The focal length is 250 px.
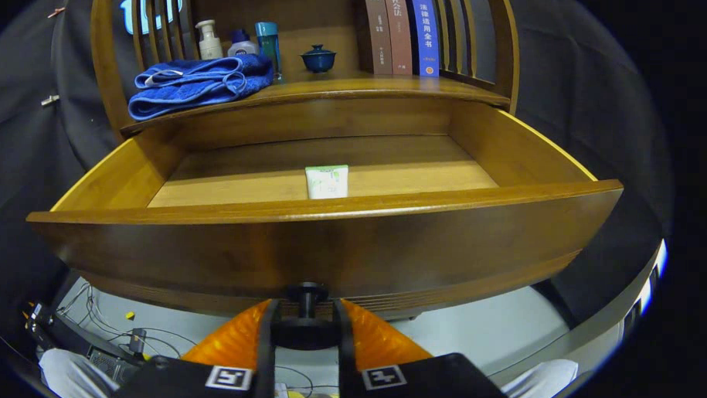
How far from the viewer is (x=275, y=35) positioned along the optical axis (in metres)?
0.355

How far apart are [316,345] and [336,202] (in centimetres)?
8.4

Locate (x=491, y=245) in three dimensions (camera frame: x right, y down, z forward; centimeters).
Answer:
(8.0, 2.9, 12.6)

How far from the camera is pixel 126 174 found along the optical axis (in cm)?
22.2

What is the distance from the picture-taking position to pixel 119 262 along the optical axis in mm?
108

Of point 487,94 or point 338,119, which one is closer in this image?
point 487,94

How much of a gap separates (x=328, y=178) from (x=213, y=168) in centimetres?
18.5

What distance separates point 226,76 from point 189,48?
0.336 metres

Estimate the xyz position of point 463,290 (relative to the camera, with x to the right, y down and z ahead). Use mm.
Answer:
(78, 70, 152)

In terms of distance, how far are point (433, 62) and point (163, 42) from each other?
0.504 meters

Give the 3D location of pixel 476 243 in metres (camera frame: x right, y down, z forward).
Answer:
(0.067, 0.026, 0.123)

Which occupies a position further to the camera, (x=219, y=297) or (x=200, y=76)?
(x=200, y=76)

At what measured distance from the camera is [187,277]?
11.8 cm

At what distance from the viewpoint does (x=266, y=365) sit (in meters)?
0.068

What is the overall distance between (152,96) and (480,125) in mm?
445

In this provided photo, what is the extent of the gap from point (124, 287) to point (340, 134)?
379 mm

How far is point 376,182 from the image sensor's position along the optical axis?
0.314 m

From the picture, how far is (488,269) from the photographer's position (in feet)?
0.463

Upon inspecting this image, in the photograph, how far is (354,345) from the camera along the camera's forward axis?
8.7 centimetres

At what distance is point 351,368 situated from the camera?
0.231ft

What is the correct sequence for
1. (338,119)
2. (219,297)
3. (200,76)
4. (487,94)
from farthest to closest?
(338,119) > (487,94) > (200,76) > (219,297)

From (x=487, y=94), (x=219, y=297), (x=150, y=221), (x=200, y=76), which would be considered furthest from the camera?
(x=487, y=94)

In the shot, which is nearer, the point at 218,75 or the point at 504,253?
the point at 504,253
